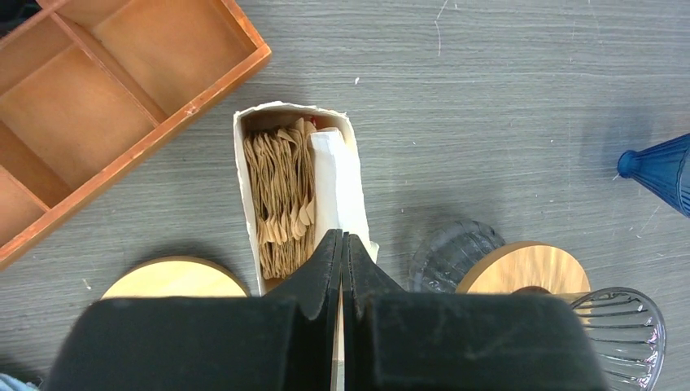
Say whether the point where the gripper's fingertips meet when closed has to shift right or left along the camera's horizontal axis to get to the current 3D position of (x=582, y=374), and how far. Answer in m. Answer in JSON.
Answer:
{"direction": "right", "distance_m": 0.023}

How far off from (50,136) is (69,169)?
2.5 centimetres

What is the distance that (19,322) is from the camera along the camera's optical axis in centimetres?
26.8

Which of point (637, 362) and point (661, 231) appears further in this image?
point (661, 231)

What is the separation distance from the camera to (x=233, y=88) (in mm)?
256

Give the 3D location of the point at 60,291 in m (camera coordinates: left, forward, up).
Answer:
(0.221, 0.271, -0.073)

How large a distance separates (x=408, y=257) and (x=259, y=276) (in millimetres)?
183

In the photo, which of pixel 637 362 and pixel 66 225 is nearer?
pixel 637 362

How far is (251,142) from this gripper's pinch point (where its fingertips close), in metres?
0.07

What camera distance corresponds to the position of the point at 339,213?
0.514 ft

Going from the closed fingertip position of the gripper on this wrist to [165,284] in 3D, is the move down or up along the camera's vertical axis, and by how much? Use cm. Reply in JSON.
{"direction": "down", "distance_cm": 4.8}

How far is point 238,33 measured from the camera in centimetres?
26.1

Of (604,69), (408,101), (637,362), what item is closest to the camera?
(637,362)

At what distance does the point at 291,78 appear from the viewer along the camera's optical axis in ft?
0.93

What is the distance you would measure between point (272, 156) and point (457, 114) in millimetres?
211

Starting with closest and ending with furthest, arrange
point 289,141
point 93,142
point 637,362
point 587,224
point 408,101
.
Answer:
1. point 289,141
2. point 637,362
3. point 93,142
4. point 408,101
5. point 587,224

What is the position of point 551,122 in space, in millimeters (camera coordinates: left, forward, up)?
(-210, 355, 76)

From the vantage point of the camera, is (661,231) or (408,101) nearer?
(408,101)

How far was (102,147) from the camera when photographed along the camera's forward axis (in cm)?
25.6

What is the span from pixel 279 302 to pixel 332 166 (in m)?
0.13

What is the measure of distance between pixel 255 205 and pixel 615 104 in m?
0.40

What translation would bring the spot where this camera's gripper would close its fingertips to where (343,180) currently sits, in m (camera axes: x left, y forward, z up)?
(-0.002, 0.011, 0.026)

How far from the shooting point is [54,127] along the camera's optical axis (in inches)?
9.69

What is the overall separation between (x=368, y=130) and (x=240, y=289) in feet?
0.56

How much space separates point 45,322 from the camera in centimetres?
27.2

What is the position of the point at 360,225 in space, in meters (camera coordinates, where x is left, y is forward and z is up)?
(-0.008, 0.168, -0.013)

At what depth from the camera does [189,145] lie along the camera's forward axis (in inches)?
10.81
